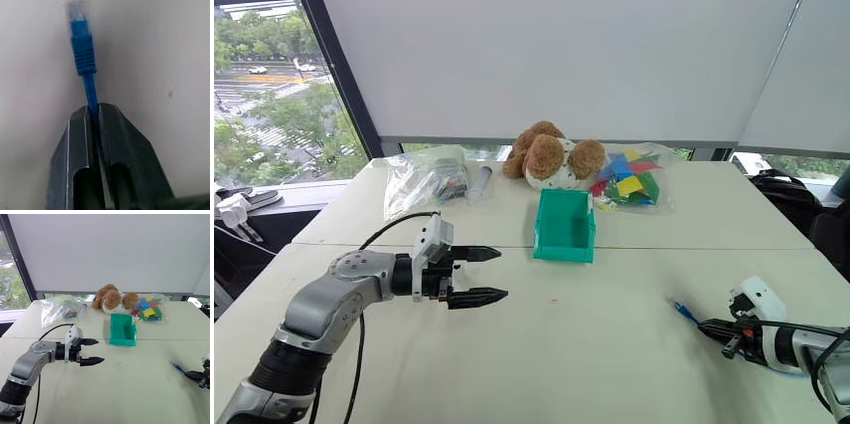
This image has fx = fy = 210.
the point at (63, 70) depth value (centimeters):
10
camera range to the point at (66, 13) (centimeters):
10
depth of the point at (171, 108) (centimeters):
11
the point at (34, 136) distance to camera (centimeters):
10
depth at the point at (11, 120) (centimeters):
10
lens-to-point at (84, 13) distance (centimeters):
11
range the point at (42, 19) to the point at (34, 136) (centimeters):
6
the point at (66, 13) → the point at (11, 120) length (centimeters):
6
